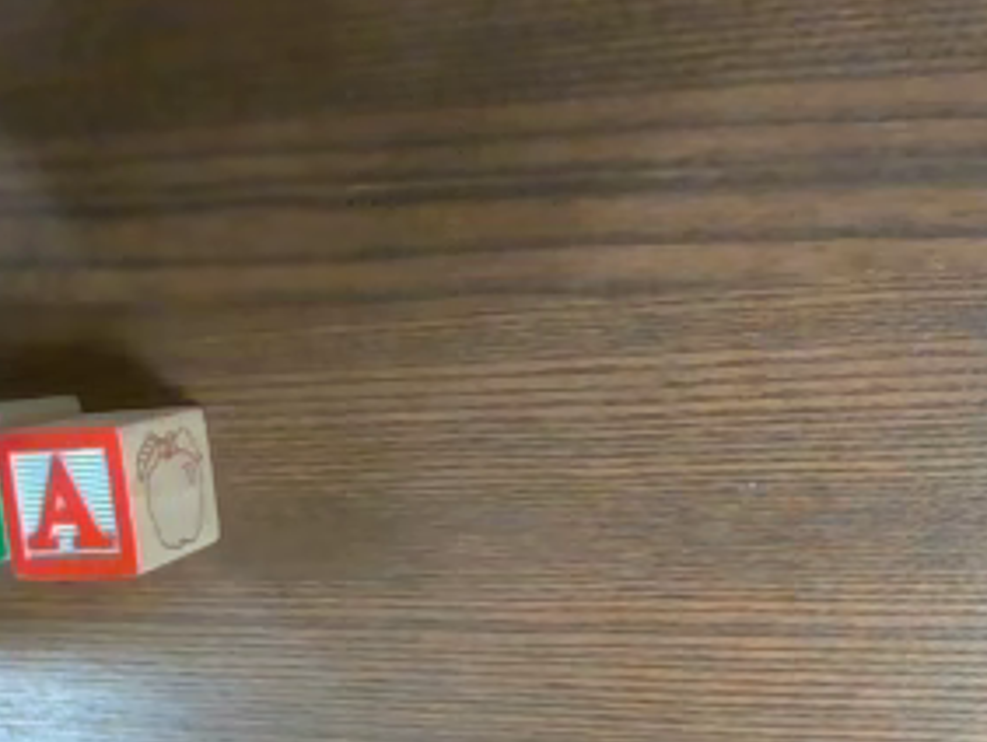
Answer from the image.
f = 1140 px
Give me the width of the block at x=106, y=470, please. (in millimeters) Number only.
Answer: 40
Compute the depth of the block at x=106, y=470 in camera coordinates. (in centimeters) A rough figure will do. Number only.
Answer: 22
